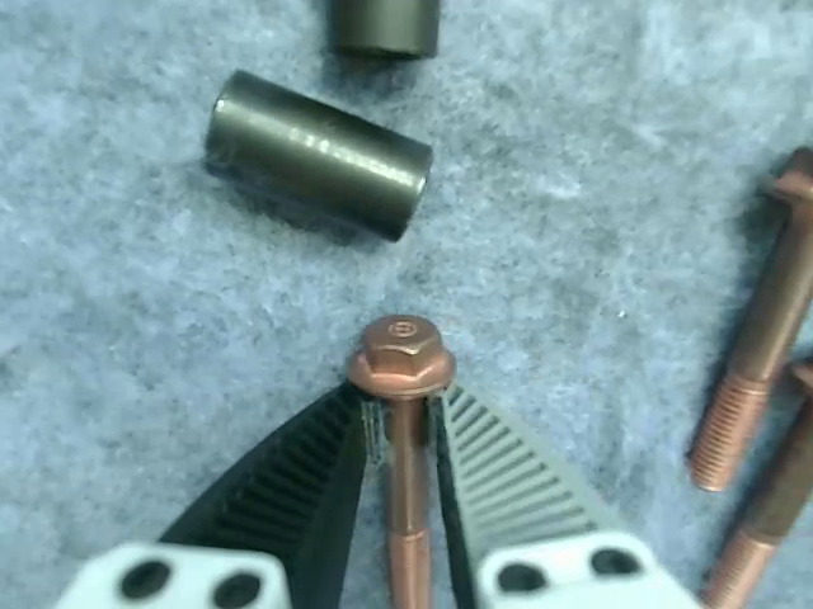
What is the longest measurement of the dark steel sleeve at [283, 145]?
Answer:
34 millimetres
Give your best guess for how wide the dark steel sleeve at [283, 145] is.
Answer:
16 millimetres
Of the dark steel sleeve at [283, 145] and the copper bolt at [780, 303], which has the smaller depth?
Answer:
the dark steel sleeve
